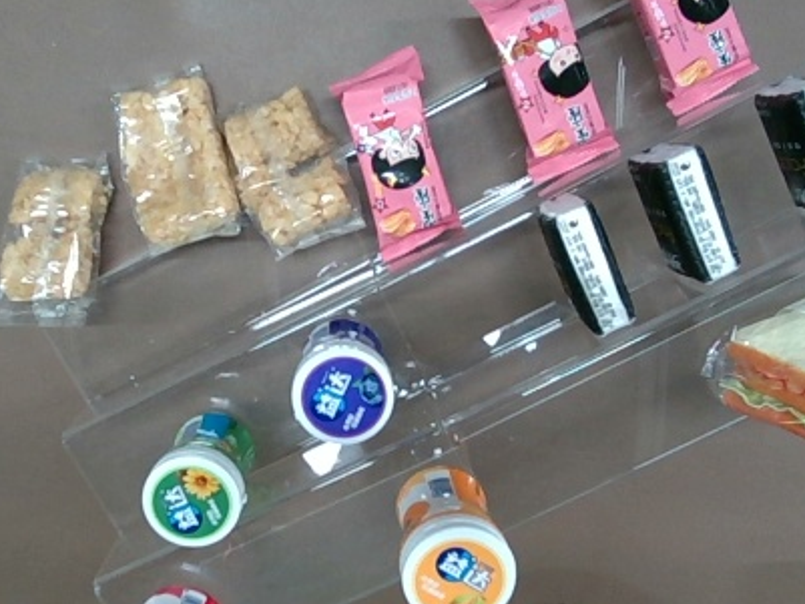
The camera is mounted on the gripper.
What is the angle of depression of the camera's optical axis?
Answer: About 80°
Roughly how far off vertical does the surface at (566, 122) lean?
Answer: About 87°
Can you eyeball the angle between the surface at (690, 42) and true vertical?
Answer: About 89°
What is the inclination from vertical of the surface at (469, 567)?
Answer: About 88°
